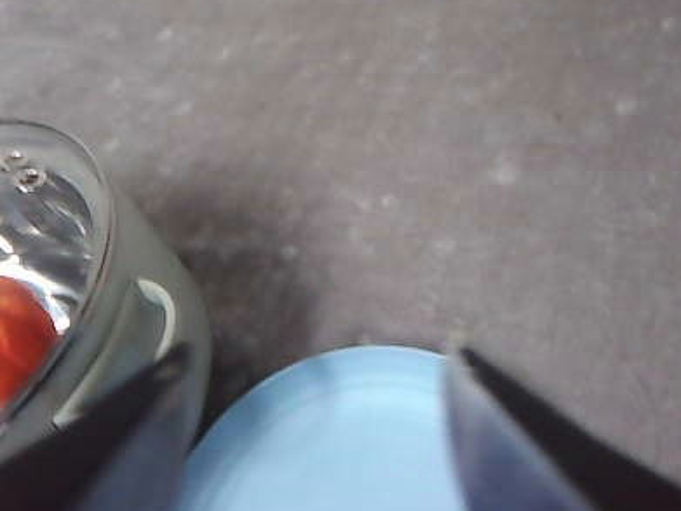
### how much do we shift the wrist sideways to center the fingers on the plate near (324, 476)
0.3 cm right.

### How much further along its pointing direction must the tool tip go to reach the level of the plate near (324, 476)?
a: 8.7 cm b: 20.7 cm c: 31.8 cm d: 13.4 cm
b

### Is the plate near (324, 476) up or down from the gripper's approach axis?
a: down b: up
a

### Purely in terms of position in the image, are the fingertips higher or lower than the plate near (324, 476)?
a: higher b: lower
a

